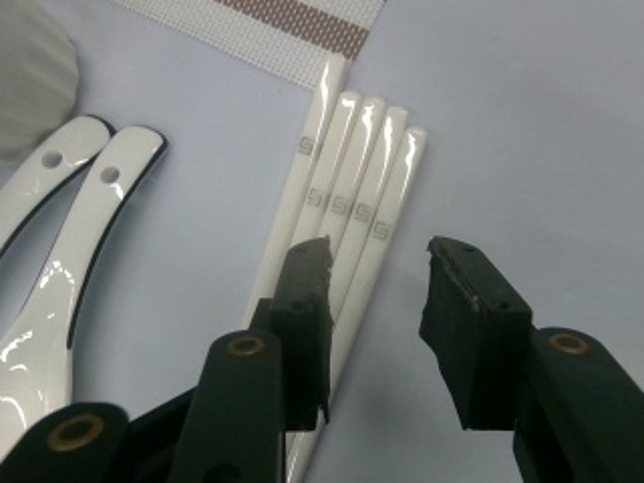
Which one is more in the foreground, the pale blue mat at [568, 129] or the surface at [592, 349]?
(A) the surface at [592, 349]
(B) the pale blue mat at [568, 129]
A
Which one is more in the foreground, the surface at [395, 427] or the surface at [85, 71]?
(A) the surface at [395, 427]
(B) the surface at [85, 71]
A
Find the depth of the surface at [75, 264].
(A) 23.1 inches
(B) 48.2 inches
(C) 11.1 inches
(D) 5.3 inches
D
